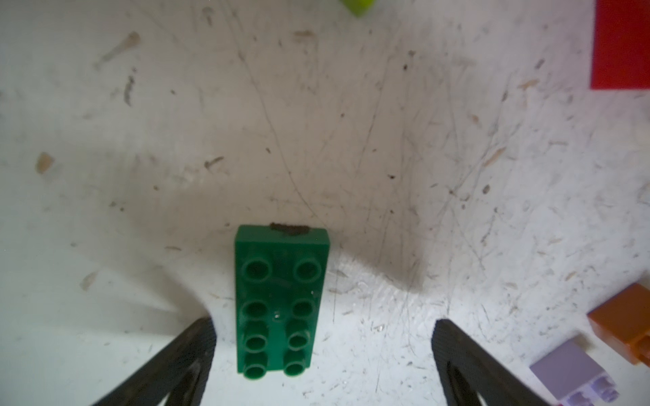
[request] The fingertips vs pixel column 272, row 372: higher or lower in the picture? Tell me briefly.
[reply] In the picture, the fingertips appear higher than pixel column 272, row 372.
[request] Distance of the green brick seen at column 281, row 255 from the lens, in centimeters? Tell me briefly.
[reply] I'd estimate 7.5 cm.
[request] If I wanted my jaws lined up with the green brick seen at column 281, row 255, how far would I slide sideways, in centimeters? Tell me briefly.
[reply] For the green brick seen at column 281, row 255: 1.4 cm left.
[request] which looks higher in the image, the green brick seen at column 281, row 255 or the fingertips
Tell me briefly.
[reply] The green brick seen at column 281, row 255 is higher in the image.
